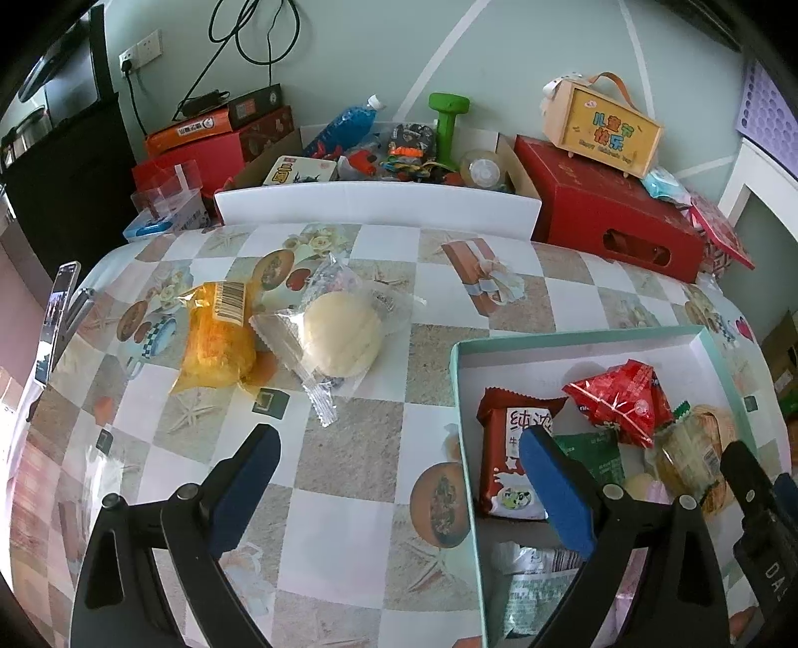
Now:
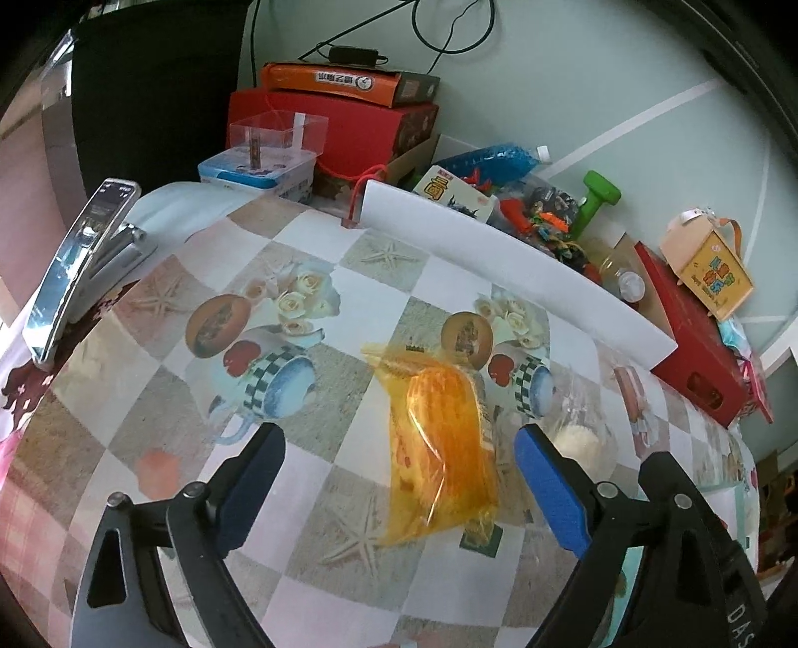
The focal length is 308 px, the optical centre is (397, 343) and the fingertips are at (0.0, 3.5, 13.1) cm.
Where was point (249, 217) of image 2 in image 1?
[147, 253]
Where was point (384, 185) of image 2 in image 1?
[225, 192]
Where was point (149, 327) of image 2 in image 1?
[98, 336]
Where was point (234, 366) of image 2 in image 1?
[138, 338]
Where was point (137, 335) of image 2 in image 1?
[92, 342]
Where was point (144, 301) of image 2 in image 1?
[93, 323]
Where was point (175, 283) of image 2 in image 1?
[109, 308]
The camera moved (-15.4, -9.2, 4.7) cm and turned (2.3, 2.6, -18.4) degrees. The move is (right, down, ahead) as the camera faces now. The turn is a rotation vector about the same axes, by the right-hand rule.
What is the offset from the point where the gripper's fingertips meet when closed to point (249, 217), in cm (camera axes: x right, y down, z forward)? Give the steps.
Match in image 1: (147, 253)
Lens distortion: too large to triangulate
Depth ≈ 23.6 cm
Right of the camera ≈ -13.3 cm
Down from the camera ≈ -11.3 cm
Offset = (right, down, depth) − fingertips = (-13.3, -11.3, 23.6) − (0.0, 3.5, 13.1) = (-13.3, -14.8, 10.5) cm
Between the fingers? no
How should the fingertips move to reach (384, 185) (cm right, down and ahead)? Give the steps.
Match in image 1: (225, 192)
Lens distortion: too large to triangulate
Depth ≈ 26.8 cm
Right of the camera ≈ -1.2 cm
Down from the camera ≈ -15.2 cm
Offset = (right, down, depth) − fingertips = (-1.2, -15.2, 26.8) − (0.0, 3.5, 13.1) = (-1.2, -18.7, 13.7) cm
Between the fingers? no
